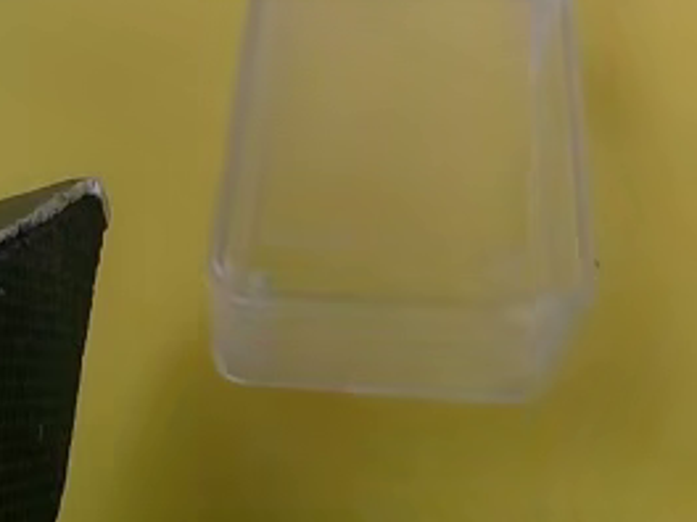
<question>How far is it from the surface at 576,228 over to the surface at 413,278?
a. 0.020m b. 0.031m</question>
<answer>a.</answer>
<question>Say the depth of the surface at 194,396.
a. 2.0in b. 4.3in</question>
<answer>b.</answer>
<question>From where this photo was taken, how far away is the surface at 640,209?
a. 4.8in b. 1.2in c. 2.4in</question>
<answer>a.</answer>
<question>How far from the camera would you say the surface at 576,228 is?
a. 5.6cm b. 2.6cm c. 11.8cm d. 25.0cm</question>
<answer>c.</answer>
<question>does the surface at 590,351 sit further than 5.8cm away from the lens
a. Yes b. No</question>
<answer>a.</answer>
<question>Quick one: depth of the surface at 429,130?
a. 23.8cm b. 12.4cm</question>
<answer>b.</answer>
